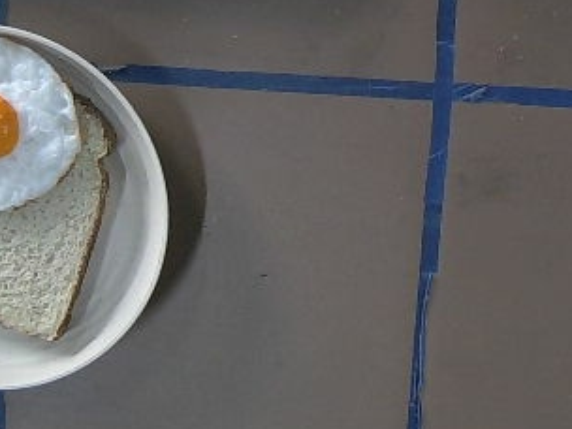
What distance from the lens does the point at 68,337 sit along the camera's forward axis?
509mm

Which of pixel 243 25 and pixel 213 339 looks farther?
pixel 213 339

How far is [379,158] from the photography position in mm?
480

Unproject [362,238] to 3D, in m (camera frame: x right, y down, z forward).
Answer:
(0.043, 0.013, 0.490)

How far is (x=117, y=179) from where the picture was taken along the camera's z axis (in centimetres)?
49.1

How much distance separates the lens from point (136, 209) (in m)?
0.493

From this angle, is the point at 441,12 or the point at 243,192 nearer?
the point at 441,12

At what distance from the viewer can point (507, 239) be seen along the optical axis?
47.9 cm

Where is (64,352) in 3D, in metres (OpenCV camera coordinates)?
(-0.122, 0.076, 0.506)

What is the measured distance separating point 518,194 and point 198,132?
0.180 m

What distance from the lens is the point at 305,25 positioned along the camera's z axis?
0.471 meters

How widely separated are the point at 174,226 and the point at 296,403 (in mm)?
124

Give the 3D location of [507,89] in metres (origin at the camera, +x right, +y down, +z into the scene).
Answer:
(0.120, -0.068, 0.464)

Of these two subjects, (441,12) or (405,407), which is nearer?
(441,12)

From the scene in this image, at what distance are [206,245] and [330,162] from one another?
8.5 centimetres

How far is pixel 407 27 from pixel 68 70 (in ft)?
0.600

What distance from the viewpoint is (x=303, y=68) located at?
47.6 cm

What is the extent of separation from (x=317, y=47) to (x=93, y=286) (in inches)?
7.18

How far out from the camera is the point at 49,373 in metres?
0.499

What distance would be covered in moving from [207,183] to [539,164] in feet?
0.603

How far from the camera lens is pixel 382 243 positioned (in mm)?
489
